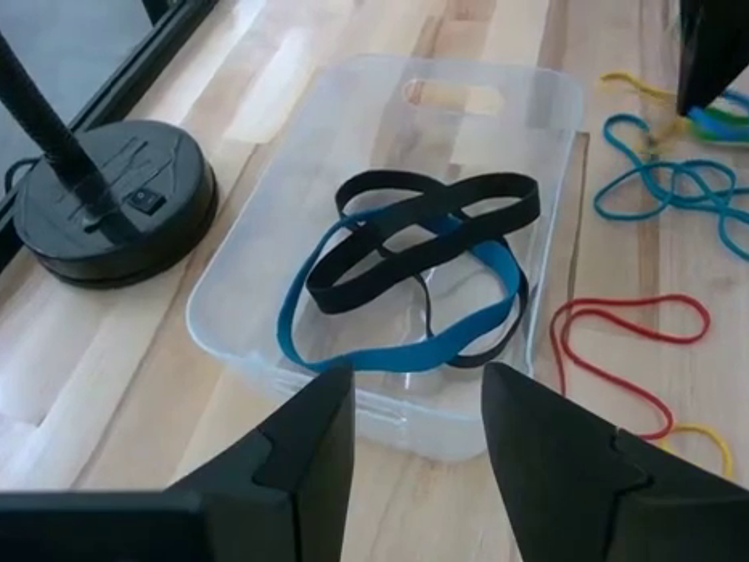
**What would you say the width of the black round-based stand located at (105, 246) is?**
About 0.117 m.

